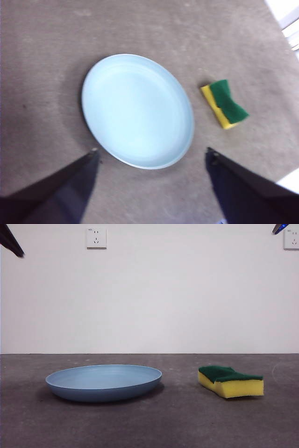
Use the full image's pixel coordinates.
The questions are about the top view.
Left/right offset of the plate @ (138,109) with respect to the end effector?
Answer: From here, 2.8 cm left.
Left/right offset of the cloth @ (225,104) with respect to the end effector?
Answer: From here, 15.3 cm right.
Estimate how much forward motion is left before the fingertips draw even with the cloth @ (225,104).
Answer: Something like 32.7 cm.
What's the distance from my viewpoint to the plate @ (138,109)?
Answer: Roughly 37.4 cm from the viewpoint.
